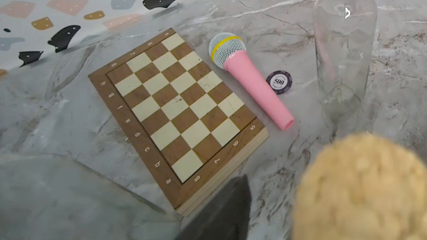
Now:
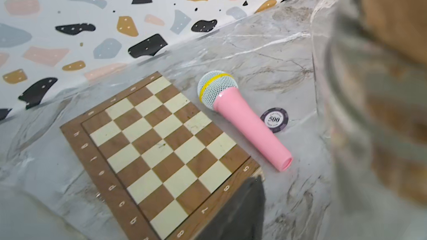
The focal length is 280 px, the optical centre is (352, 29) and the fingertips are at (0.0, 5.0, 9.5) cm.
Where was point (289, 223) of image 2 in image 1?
[288, 176]
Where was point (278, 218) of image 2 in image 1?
[280, 171]
